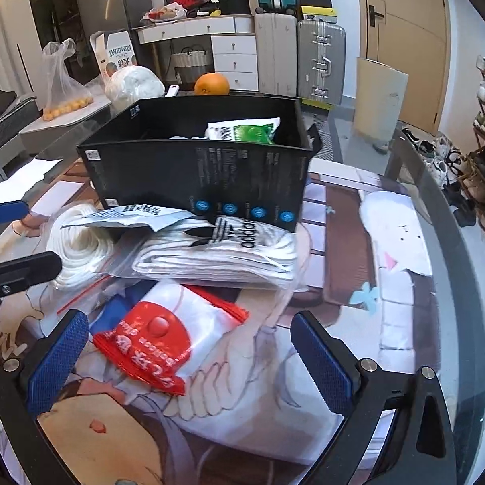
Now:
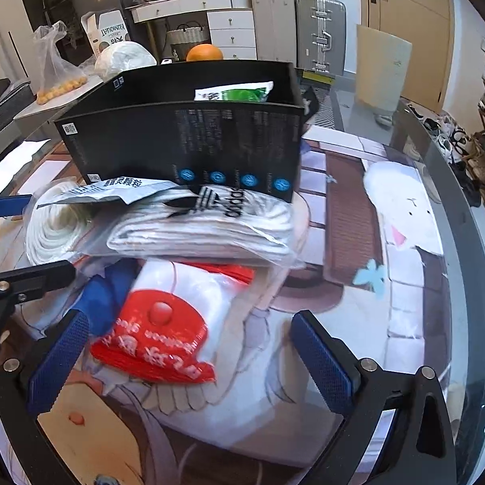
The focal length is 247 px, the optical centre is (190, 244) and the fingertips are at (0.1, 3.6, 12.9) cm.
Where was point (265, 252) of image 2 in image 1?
[274, 278]
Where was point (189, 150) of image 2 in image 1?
[206, 184]
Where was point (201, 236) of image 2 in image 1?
[219, 263]
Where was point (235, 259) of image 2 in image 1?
[247, 284]
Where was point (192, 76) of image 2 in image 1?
[205, 110]
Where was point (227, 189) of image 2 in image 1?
[239, 220]
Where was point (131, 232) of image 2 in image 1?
[155, 257]
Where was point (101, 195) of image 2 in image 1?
[128, 221]
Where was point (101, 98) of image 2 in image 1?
[119, 126]
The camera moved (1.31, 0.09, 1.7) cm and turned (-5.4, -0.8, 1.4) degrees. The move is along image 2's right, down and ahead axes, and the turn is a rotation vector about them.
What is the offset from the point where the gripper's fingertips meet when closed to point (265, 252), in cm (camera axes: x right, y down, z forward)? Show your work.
Match in image 1: (274, 278)
Lens distortion: too large to triangulate
Depth ≈ 11.4 cm
Right of the camera = (x − centre x) × depth ÷ focal length = (265 − 190) × 11.4 ÷ 247 = 3.5 cm
Down from the camera = (y − centre y) × depth ÷ focal length = (252 − 244) × 11.4 ÷ 247 = 0.4 cm
Offset = (right, down, depth) − fingertips = (3.5, 0.4, 11.4) − (0.1, 3.6, 12.9) = (3.4, -3.2, -1.5) cm
Between the fingers? no
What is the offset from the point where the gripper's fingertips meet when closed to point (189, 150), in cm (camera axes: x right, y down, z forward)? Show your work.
Match in image 1: (206, 184)
Lens distortion: small
Without the rotation = (206, 184) rotated by (5.4, 0.8, -1.4) degrees = (208, 158)
Shift in x = 208 − 189 = 19 px
Pixels from centre = 208 − 190 = 18 px
Depth = (focal length × move right − pixels from centre × move ahead) ÷ shift = (247 × 1.31 − 18 × 1.7) ÷ 19 = (323.57 − 30.6) ÷ 19 = 292.97 ÷ 19 = 15.4 cm
Right of the camera ≈ 0.0 cm
Down from the camera ≈ -6.2 cm
Offset = (right, down, depth) − fingertips = (0.0, -6.2, 15.4) − (0.1, 3.6, 12.9) = (-0.1, -9.8, 2.5) cm
Between the fingers? no
